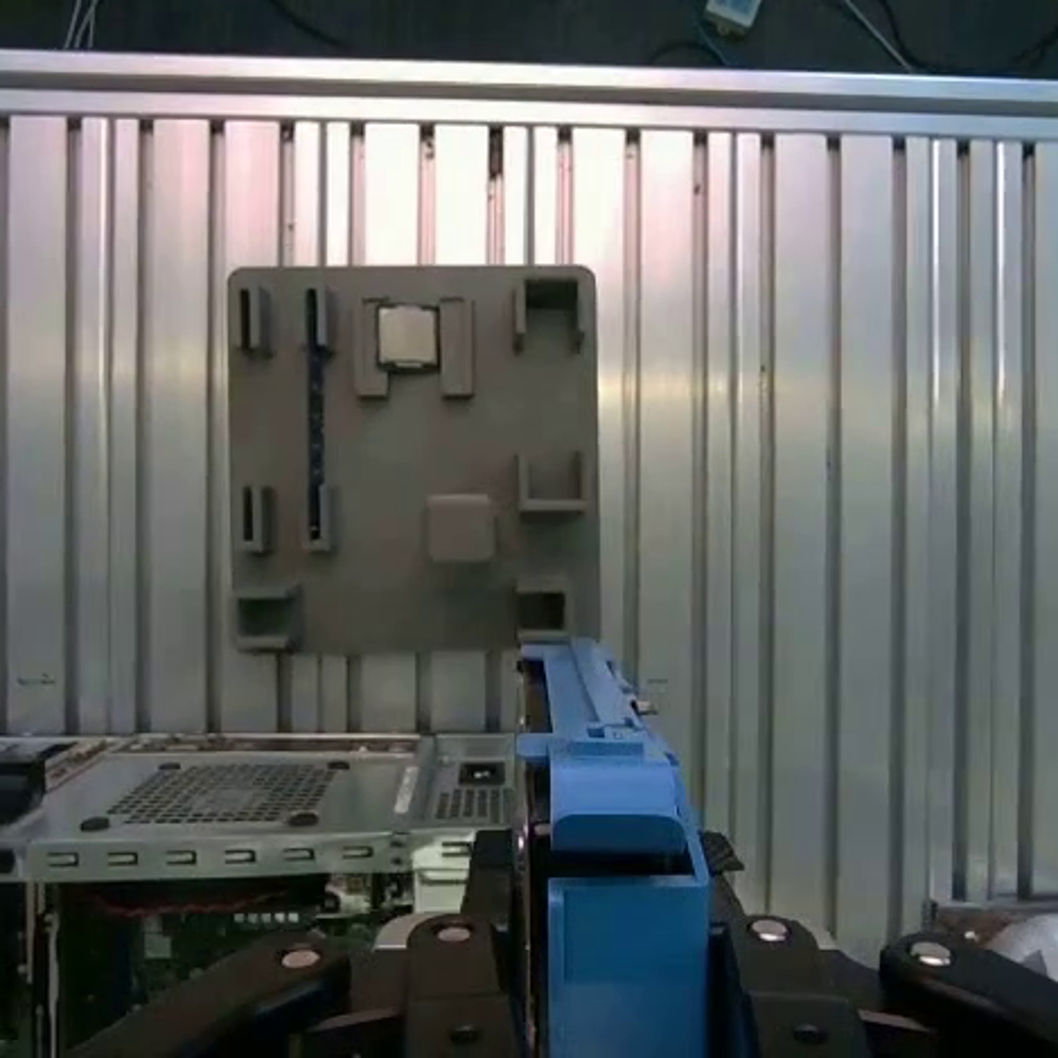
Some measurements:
Counting pixel rows from the top of the image, which of the small square chip located at [411, 332] or the disk has the lower row index?
the small square chip

After the wrist spins the camera half a turn around its viewing axis, where would the small square chip located at [411, 332] be relative to the disk: right or left?
right

Were both items moved onto the same ray from the camera without changing their distances, which would be the occluded one, the small square chip located at [411, 332] or the disk?
the small square chip

Suppose the small square chip located at [411, 332] stays put and the disk gets nudged toward it. Seen from the camera, does the disk slide left or right?
left

